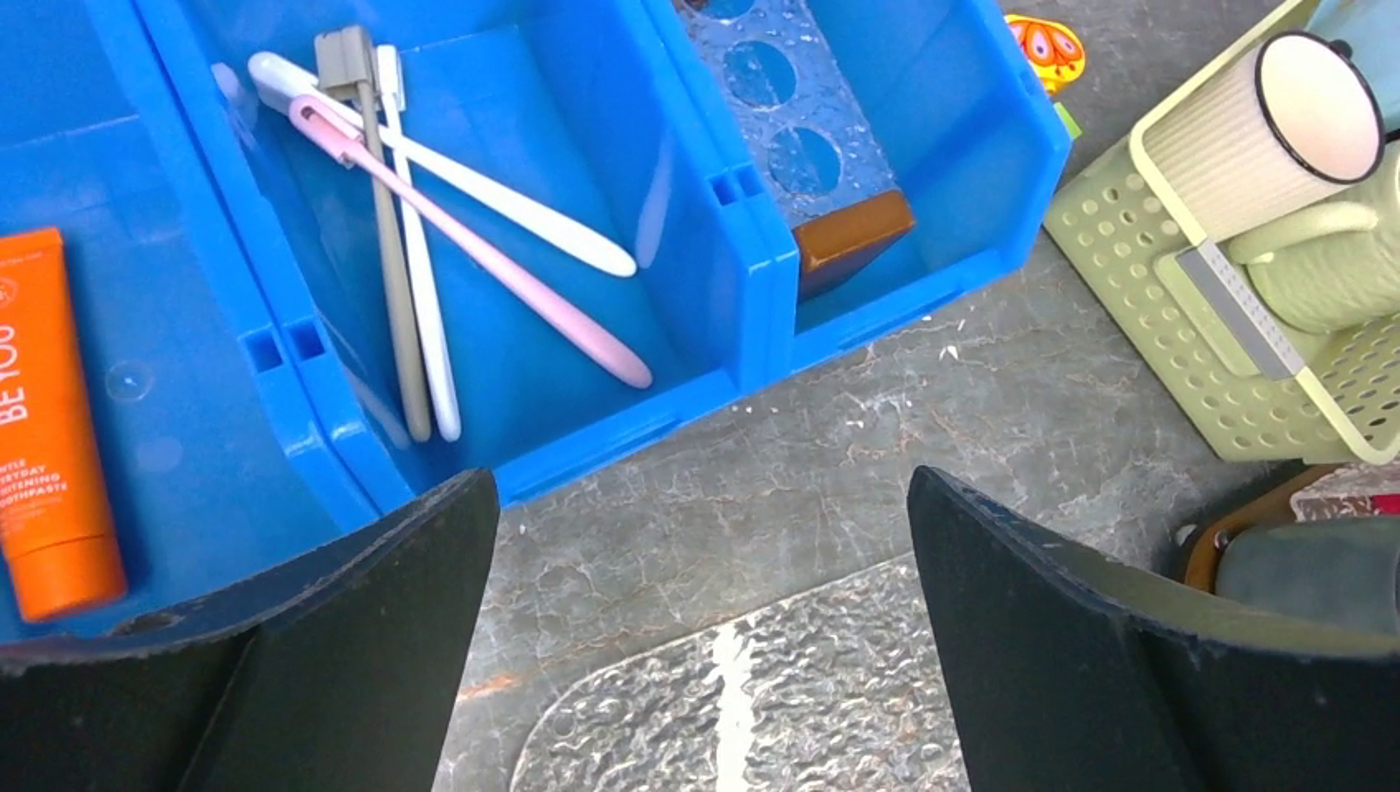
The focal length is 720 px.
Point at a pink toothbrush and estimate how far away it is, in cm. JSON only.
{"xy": [312, 116], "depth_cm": 29.3}
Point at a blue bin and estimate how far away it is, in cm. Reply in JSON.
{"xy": [235, 490], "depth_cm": 28.7}
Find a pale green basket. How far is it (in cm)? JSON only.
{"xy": [1319, 416], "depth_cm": 35.0}
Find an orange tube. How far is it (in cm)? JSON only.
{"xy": [55, 512], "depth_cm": 24.9}
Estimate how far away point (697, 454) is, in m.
0.34
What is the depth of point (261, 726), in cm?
7.1
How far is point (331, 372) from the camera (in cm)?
20.6
